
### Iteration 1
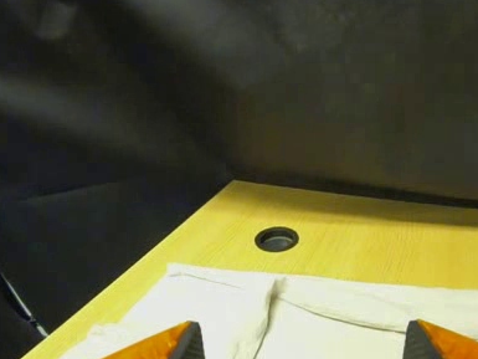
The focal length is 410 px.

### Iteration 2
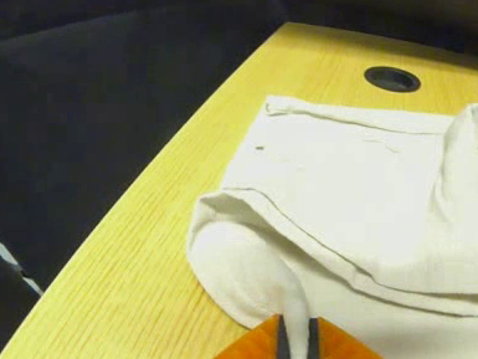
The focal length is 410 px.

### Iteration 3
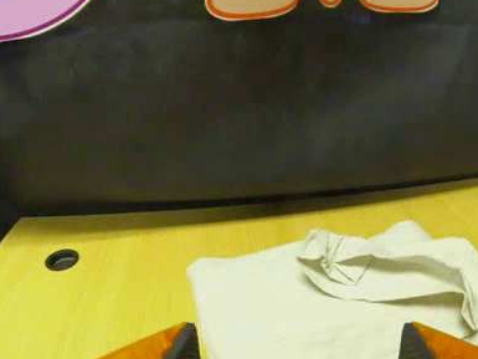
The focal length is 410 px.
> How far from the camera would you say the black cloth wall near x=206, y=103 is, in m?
0.471
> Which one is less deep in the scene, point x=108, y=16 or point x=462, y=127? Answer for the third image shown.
point x=108, y=16
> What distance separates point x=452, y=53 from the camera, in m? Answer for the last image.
0.454
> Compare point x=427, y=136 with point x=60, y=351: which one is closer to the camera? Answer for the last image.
point x=60, y=351
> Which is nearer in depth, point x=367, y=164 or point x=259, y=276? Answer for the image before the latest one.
point x=259, y=276
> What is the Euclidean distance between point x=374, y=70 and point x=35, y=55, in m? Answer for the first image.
0.365
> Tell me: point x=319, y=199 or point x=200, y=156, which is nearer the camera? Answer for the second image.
point x=319, y=199
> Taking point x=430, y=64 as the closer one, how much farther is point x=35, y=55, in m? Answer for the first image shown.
0.111
